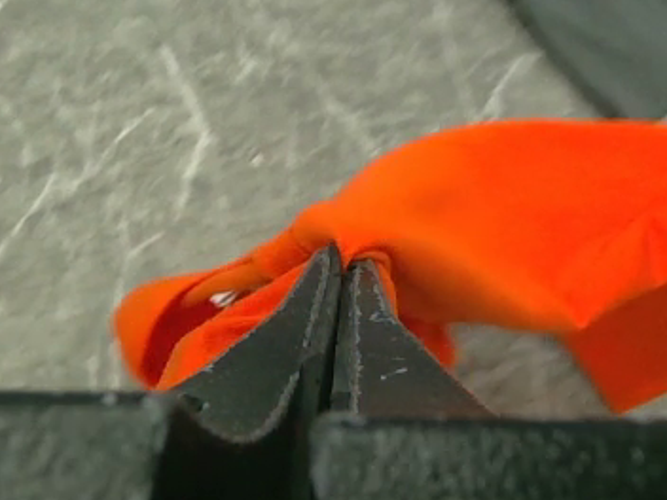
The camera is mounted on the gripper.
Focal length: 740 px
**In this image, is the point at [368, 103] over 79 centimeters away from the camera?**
No

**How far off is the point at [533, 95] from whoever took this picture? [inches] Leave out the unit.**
27

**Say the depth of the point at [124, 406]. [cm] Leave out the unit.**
4

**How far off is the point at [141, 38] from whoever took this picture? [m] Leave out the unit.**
0.59

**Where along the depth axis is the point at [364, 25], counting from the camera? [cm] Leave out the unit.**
66

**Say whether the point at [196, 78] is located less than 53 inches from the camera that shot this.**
Yes

